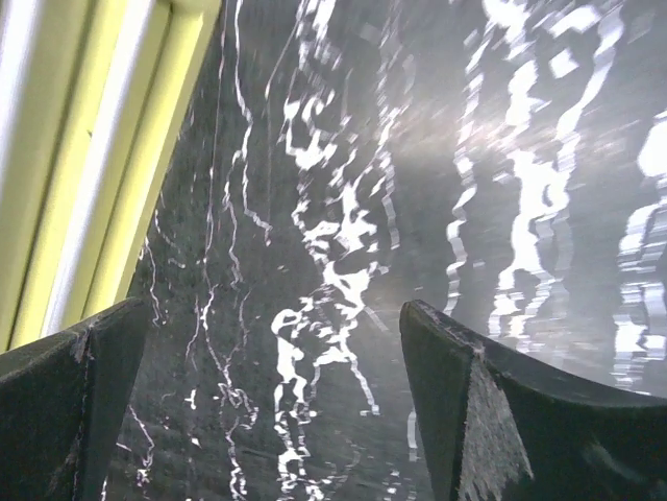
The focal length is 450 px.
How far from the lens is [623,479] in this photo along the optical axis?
5.8 cm

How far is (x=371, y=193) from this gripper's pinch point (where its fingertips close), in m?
0.143

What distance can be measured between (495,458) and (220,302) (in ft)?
0.809

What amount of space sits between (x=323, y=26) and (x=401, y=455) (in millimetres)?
271

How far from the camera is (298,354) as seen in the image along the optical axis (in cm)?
30.1

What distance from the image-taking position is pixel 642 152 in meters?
0.244

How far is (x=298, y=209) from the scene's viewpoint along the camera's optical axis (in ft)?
0.932

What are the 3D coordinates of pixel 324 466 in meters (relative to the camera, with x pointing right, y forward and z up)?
(-0.007, 0.312, -0.150)

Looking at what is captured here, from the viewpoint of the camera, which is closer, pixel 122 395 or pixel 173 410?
pixel 122 395

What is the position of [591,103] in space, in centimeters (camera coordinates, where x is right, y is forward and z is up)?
(13.3, 24.5, 7.6)

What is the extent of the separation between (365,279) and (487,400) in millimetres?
197

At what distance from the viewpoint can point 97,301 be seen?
28.3 centimetres

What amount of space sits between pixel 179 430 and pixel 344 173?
8.96 inches

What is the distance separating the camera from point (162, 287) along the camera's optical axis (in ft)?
1.030

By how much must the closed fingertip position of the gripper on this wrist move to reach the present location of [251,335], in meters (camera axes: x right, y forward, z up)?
(-0.036, 0.158, -0.039)

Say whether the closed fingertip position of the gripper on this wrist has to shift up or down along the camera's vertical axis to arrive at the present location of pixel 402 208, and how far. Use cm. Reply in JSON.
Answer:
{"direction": "up", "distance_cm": 4.4}

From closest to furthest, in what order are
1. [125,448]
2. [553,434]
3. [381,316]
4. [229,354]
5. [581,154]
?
[553,434] → [581,154] → [381,316] → [229,354] → [125,448]

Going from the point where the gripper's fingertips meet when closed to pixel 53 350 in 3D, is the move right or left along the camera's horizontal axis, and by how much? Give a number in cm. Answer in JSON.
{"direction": "left", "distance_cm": 3.9}

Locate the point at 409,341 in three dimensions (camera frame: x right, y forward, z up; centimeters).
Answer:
(2.3, 14.4, -2.9)

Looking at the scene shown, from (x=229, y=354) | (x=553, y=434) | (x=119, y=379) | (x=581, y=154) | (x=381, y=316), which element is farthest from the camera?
(x=229, y=354)

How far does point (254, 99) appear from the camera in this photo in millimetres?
278

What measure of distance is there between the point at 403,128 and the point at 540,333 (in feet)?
0.463

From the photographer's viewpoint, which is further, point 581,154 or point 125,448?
point 125,448

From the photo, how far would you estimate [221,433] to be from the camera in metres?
0.325

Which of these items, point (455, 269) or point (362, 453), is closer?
point (455, 269)

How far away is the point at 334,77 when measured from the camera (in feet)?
0.874

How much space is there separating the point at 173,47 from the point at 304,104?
85mm
